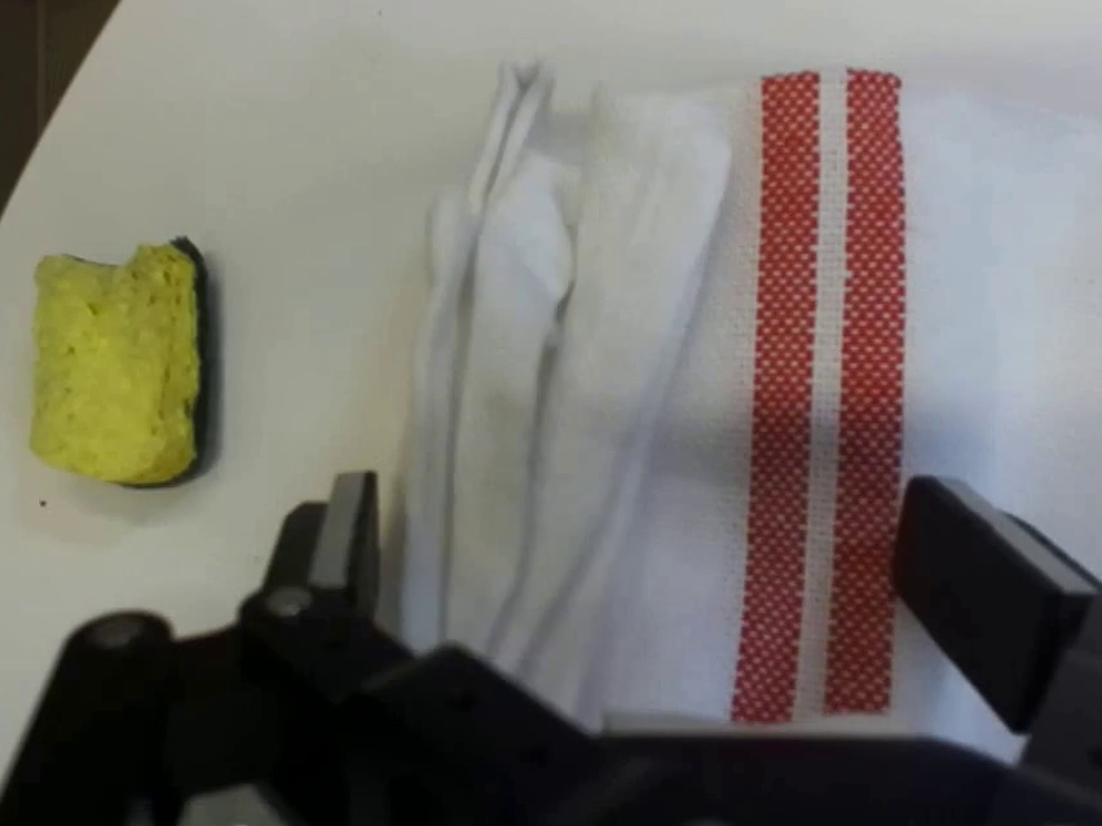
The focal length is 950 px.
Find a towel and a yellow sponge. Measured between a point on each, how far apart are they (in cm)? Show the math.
Towel: pixel (831, 323), depth ≈ 17.5 cm
Yellow sponge: pixel (117, 369), depth ≈ 27.5 cm
Offset across the image ≈ 16.8 cm
Depth offset = 27.5 − 17.5 = 10.0 cm
Straight-line distance = √(offset across the image² + depth offset²) = √(16.8² + 10.0²) = 19.6 cm
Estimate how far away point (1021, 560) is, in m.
0.13
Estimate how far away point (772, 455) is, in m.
0.18
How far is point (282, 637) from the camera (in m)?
0.11
